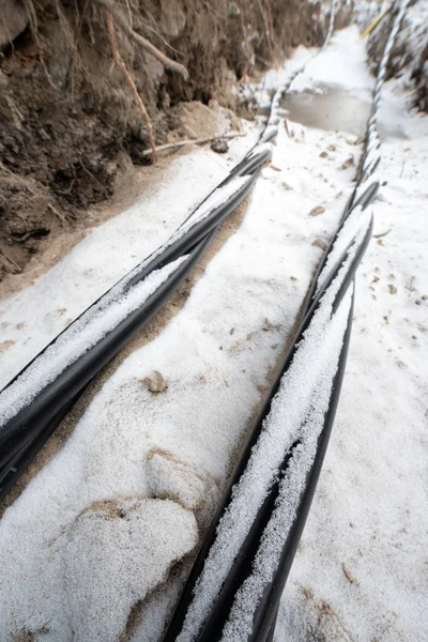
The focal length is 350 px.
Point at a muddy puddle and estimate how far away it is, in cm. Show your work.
Position in the image: (335, 111)
Edge pixels: (285, 98), (403, 132)
Span in the image = sqrt((403 - 285)**2 + (132 - 98)**2) = 123 px
Physical span ~ 58.5 cm
Depth = focal length * physical span / span in the image = 350 * 58.5 / 123 = 166.5 cm
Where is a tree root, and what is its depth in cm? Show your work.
Position in the image: (131, 82)
Edge pixels: (106, 10), (155, 159)
Span in the image = sqrt((155 - 106)**2 + (159 - 10)**2) = 157 px
Physical span ~ 32.5 cm
Depth = focal length * physical span / span in the image = 350 * 32.5 / 157 = 72.5 cm
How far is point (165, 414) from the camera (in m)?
0.483
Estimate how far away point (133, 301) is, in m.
0.491
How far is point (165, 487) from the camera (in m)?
0.425
